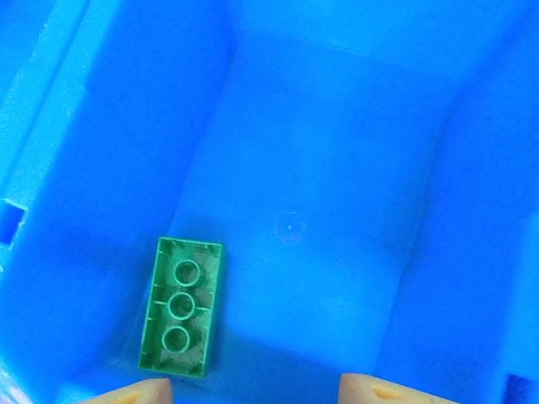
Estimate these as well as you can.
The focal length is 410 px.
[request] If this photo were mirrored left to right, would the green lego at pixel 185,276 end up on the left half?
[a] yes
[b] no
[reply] b
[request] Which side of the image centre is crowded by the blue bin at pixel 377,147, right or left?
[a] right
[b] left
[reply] a
